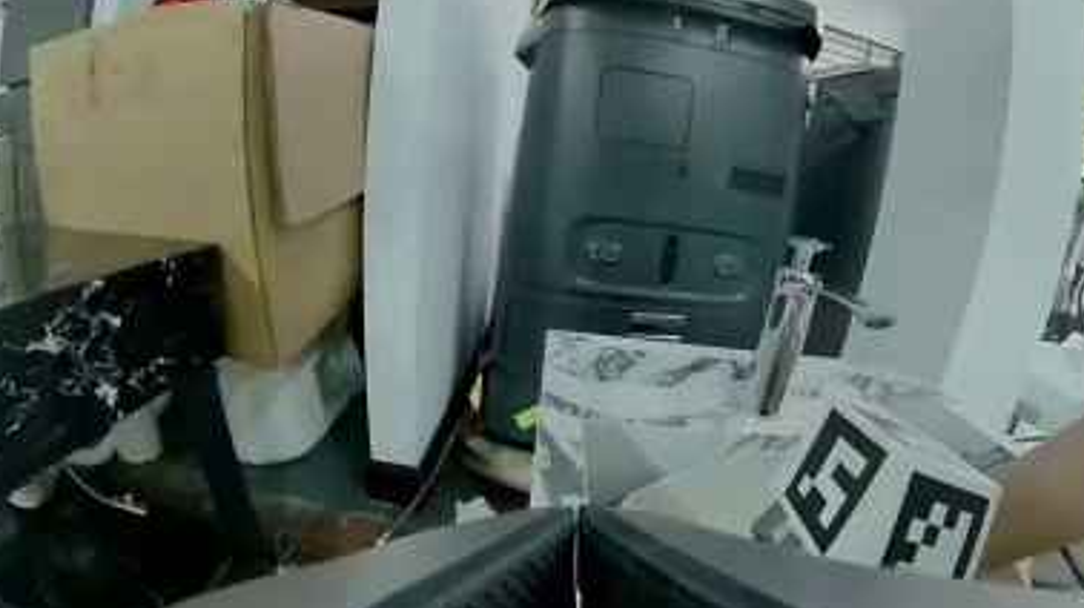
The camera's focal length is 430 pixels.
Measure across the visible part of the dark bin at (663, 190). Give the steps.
True size ≈ 53.5 cm
Edges: (512, 195), (788, 226)
Apparent size = √((788 − 512)² + (226 − 195)²) = 278 px
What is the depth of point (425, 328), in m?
0.772
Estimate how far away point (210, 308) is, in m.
0.458
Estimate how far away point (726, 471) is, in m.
0.380
